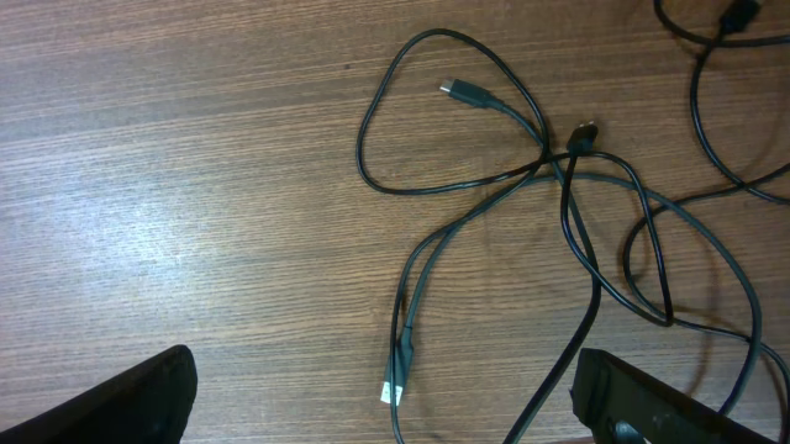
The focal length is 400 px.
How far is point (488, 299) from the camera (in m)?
0.252
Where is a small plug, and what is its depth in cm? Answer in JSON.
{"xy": [404, 349], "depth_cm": 25.0}
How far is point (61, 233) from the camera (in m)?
0.263
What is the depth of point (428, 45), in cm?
26.0
